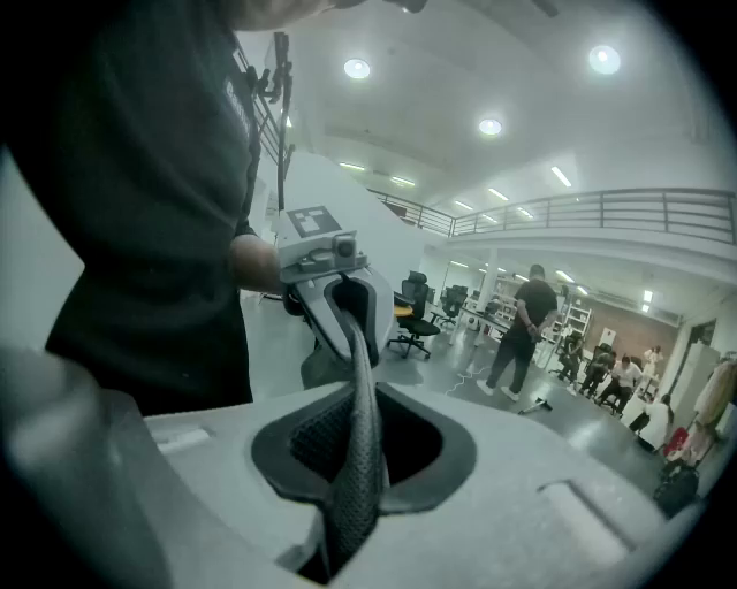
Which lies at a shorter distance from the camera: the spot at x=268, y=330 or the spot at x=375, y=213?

the spot at x=268, y=330

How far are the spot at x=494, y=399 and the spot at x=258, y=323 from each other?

3.03 m

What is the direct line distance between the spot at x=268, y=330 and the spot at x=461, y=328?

4.14 m

